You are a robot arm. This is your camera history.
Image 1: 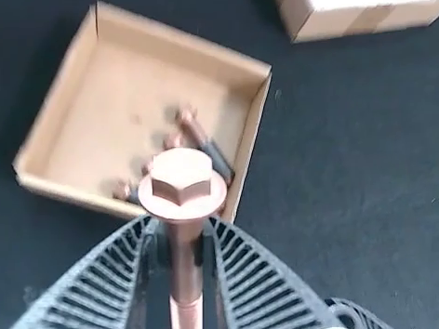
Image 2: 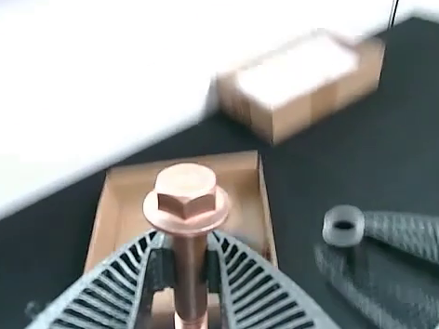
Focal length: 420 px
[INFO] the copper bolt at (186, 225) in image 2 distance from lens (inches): 4.2
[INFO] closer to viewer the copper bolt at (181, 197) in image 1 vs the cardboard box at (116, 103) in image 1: copper bolt
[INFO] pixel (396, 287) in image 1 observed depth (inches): 14.4
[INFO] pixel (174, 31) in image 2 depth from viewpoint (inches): 18.5
